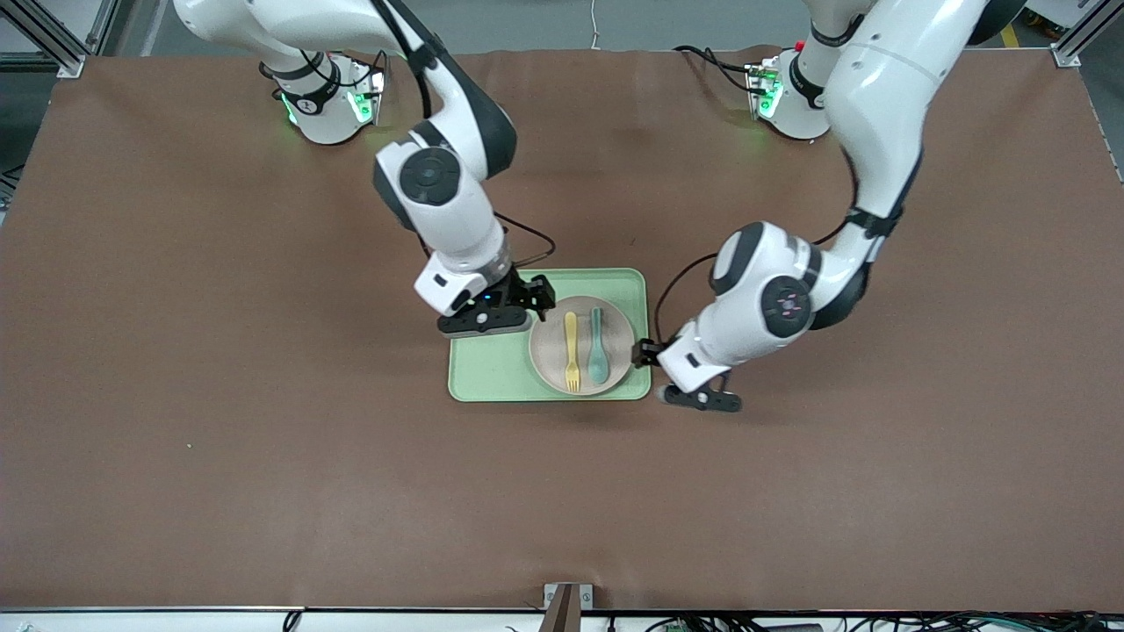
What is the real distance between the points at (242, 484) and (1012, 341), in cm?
146.7
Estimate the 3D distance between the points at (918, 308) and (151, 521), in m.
1.478
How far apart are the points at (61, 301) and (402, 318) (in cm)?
69.4
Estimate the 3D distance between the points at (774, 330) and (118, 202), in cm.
137.8
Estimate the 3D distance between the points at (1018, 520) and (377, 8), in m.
1.253
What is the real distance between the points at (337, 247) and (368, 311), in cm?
17.0
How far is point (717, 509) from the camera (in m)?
1.012
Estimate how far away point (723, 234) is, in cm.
120.7
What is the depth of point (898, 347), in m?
1.113
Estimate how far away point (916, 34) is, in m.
0.589
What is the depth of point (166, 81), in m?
1.375
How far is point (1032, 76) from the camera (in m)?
1.338
